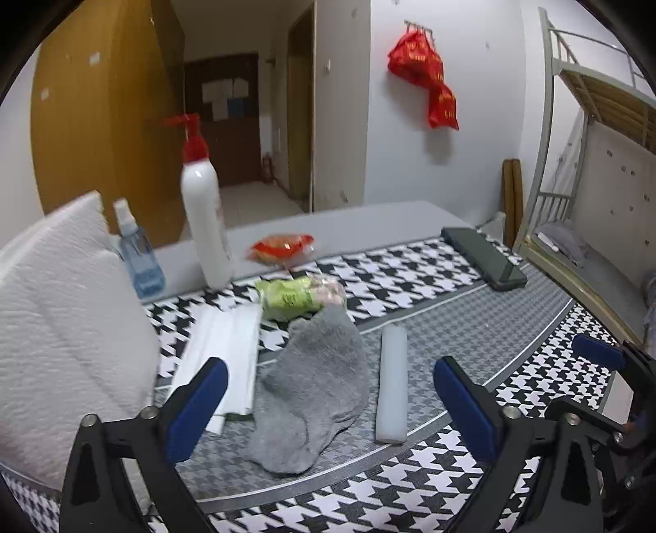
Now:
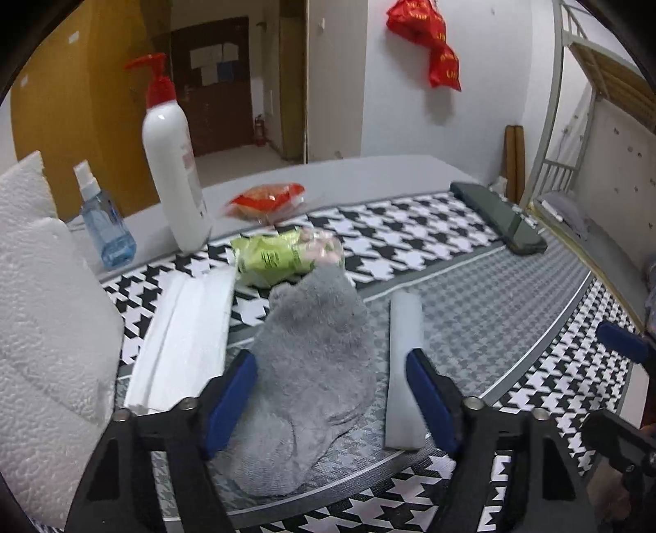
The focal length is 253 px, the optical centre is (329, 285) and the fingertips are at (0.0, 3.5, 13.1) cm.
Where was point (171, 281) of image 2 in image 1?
[203, 313]
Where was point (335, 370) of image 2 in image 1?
[338, 382]
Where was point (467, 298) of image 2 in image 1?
[447, 330]
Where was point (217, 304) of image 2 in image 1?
[245, 333]
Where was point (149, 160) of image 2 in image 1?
[187, 210]
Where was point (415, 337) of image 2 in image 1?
[401, 360]
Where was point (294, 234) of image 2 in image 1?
[306, 280]
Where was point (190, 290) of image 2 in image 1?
[221, 321]
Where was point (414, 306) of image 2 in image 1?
[401, 336]
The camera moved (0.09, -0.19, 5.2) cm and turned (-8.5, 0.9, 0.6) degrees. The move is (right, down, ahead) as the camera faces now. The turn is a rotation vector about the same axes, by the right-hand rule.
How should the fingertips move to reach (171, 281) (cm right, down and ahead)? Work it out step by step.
In image 1: (203, 313)
Lens distortion: too large to triangulate
Depth ~ 18.2 cm
Right of the camera ~ -13.2 cm
Down from the camera ~ -0.3 cm
From the fingertips = (right, down, depth) - fingertips = (-13.2, -0.3, 18.2) - (0.0, 3.5, 13.1) = (-13.2, -3.8, 5.1) cm
Between the fingers? no
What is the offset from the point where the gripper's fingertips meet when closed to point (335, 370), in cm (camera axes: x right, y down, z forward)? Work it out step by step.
In image 1: (338, 382)
Lens distortion: too large to triangulate
Depth ~ 12.8 cm
Right of the camera ~ 0.3 cm
Down from the camera ~ 4.5 cm
From the fingertips = (right, down, depth) - fingertips = (0.3, 4.5, 12.8) - (0.0, 3.5, 13.1) = (0.3, 1.0, -0.3) cm
Between the fingers? yes
